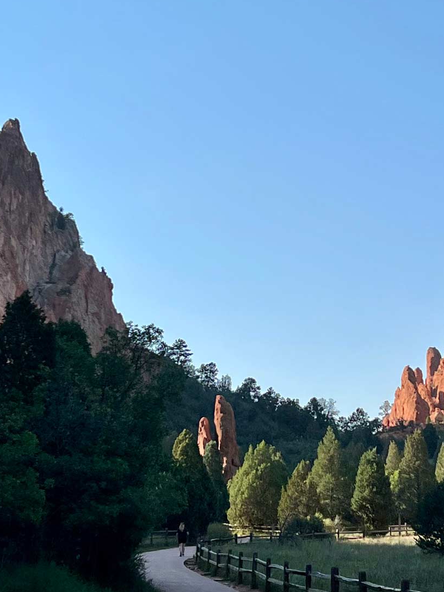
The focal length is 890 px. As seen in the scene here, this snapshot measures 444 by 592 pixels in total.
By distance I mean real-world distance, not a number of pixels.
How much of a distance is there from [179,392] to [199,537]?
1328 inches

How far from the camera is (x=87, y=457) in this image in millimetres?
23480

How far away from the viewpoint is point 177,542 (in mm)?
73526

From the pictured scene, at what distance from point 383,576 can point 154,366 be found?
17.6 m

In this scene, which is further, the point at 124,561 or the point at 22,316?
the point at 22,316

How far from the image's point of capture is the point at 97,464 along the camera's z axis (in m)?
23.1

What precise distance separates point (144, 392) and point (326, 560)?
33.2ft

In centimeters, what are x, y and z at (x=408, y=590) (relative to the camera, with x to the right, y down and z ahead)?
(337, 529, 1608)

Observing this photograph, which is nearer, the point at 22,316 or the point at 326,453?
the point at 22,316

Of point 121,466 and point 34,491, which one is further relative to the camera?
point 121,466

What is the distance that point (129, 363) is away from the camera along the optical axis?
34.1 metres

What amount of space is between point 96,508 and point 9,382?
1011 cm

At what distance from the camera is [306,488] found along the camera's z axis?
2940 inches

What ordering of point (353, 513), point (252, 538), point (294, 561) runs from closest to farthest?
point (294, 561) → point (252, 538) → point (353, 513)

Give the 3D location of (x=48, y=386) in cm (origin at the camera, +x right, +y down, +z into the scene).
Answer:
(-472, 245, 2482)

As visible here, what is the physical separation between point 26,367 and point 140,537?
8.48 m

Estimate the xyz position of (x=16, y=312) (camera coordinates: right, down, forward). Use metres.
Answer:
(-7.45, 0.56, 32.89)

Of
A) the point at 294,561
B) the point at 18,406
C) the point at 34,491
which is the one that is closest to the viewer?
the point at 34,491

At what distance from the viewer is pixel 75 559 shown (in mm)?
23828

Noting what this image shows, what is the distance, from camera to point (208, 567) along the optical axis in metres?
41.5

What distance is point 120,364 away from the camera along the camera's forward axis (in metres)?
29.1

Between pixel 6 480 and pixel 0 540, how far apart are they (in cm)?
209

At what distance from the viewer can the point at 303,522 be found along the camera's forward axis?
207ft
